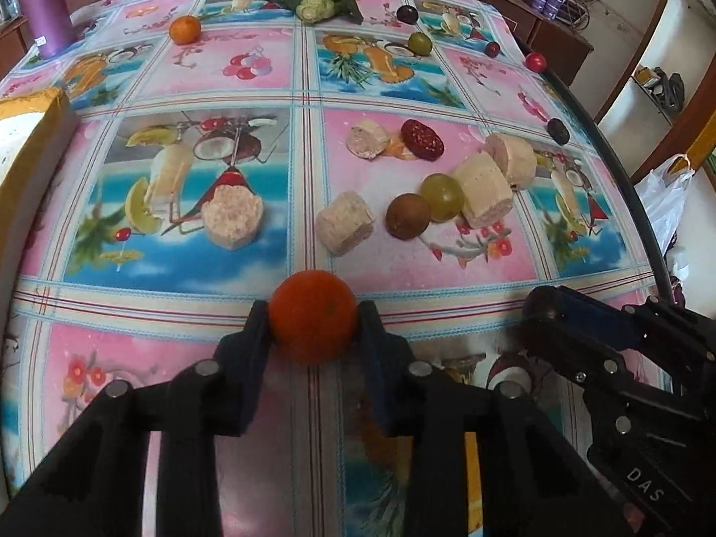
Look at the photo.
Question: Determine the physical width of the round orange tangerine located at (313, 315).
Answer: ~32 millimetres

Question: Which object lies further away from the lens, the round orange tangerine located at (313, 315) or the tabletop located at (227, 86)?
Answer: the tabletop

